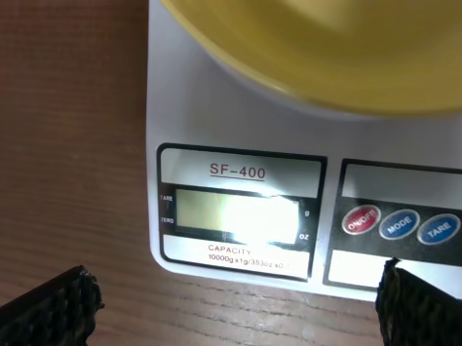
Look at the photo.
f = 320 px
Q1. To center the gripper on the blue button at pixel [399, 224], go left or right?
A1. My answer: right.

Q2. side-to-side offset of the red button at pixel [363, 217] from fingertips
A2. It's 5 centimeters right.

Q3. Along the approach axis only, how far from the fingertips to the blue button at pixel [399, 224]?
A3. The blue button at pixel [399, 224]: 3 centimeters.

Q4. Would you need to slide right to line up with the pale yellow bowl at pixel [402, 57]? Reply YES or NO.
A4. YES

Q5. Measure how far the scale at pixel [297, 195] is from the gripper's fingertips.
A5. The gap is 5 centimeters.

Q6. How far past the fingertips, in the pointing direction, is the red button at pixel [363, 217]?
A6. About 3 centimeters, forward only.

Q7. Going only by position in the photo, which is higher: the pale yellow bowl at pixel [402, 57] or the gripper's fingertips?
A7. In the photo, the pale yellow bowl at pixel [402, 57] appears higher than the gripper's fingertips.

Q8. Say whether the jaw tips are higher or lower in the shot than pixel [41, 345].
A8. In the shot, the jaw tips appear higher than pixel [41, 345].

